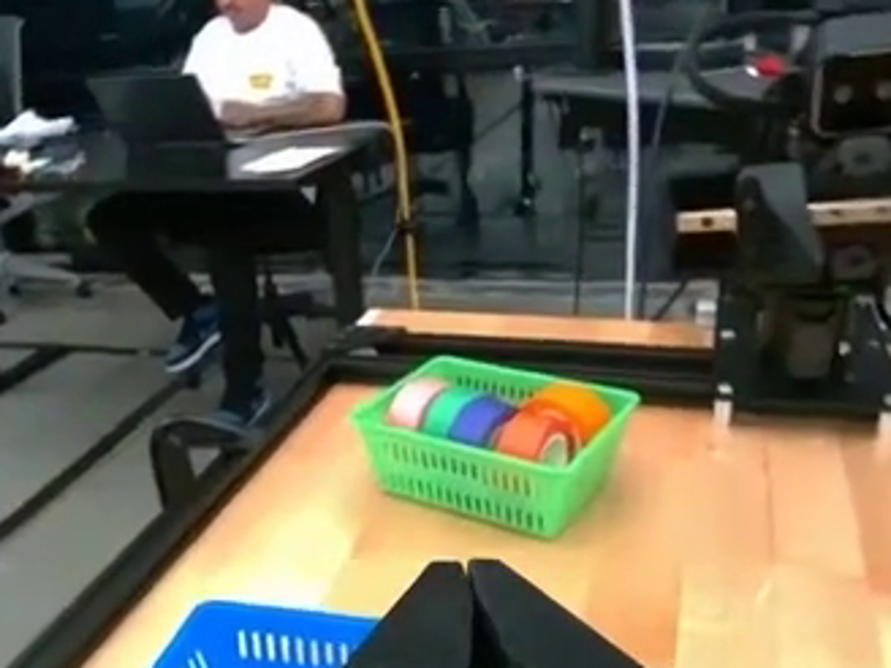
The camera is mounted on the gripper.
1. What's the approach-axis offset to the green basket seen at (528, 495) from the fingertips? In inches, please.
14.6 in.
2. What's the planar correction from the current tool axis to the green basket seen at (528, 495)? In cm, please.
Right: 7.5 cm / down: 14.4 cm.
